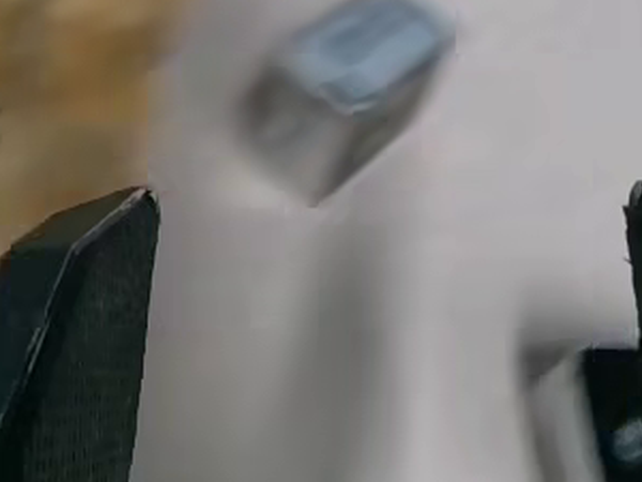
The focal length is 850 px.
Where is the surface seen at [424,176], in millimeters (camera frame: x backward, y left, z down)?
(-213, -26, -17)

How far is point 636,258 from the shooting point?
0.100 m

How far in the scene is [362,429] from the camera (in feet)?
0.593

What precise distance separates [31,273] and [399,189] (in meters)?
0.146

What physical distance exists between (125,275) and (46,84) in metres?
0.090

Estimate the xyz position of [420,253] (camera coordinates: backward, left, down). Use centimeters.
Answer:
(-20.3, -2.3, 0.3)

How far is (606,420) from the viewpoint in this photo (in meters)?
0.170

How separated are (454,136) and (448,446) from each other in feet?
0.263

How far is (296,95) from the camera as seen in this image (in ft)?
0.581

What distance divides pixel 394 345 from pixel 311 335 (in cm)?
1.9

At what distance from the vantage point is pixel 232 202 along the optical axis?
0.648 feet

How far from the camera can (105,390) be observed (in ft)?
0.259

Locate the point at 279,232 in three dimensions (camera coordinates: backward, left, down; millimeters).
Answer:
(-197, 10, -2)

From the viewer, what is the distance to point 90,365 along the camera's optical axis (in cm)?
7.5

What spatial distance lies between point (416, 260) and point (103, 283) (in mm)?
130

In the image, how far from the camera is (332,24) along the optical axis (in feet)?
0.594

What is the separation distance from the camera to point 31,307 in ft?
0.225
